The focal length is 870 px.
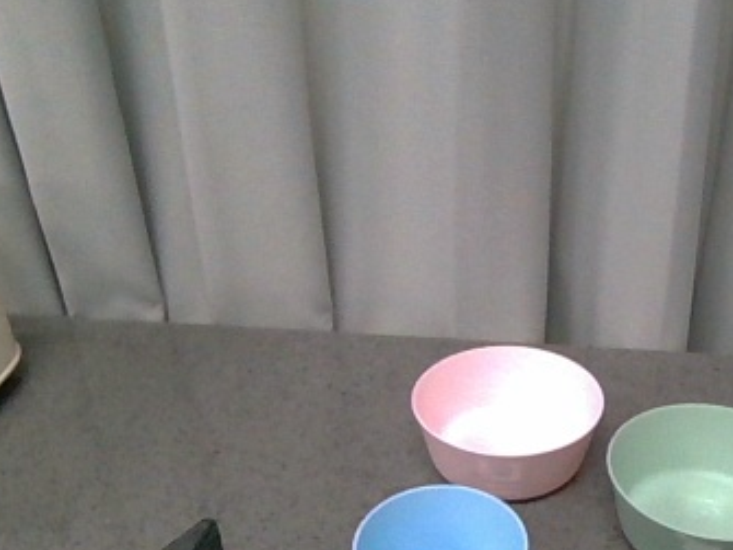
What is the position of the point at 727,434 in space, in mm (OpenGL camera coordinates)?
(220, -97, -503)

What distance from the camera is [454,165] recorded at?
626 millimetres

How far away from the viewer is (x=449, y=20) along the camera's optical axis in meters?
0.58

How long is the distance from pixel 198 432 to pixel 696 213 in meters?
0.38

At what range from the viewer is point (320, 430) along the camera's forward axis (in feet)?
1.95

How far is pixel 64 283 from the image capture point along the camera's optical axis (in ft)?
2.46

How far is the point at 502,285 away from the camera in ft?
2.19

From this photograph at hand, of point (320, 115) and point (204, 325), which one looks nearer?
point (320, 115)

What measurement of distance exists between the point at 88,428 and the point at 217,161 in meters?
0.21

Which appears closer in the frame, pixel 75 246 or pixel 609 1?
pixel 609 1

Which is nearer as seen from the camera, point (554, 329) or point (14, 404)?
point (14, 404)

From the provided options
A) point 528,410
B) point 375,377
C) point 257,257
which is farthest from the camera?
point 257,257

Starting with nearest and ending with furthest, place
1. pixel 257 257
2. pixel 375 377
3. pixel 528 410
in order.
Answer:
pixel 528 410, pixel 375 377, pixel 257 257

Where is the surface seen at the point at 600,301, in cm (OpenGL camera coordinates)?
(18.6, -2.1, -67.6)

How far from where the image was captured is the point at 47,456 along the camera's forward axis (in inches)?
23.38

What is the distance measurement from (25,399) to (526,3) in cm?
44.5

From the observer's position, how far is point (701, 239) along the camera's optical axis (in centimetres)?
64.5

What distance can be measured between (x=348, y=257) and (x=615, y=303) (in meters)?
0.21

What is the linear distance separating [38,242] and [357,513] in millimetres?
377

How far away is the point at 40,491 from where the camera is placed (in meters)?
0.56

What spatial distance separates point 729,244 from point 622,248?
8.8cm

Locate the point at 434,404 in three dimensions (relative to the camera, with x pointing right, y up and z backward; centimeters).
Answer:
(4.4, -8.4, -56.2)

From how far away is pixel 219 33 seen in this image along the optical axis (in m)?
0.60
